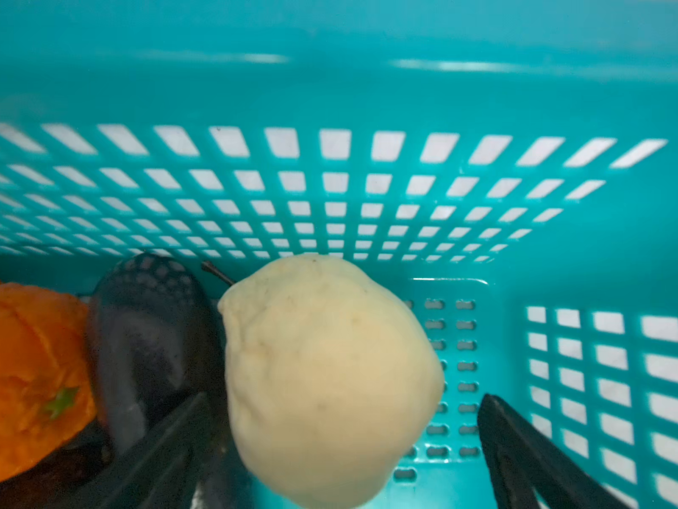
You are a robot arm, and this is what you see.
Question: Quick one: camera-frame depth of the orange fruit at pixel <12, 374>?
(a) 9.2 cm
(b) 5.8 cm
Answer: a

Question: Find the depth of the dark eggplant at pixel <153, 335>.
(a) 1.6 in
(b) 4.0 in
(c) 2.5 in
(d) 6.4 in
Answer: b

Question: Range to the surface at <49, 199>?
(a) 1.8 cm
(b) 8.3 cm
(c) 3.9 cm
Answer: b

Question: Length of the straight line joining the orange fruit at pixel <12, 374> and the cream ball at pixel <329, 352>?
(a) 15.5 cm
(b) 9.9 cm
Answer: b

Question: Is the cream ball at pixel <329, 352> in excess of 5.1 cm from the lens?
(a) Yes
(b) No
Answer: a

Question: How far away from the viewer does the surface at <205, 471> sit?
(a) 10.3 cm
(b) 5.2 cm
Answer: a

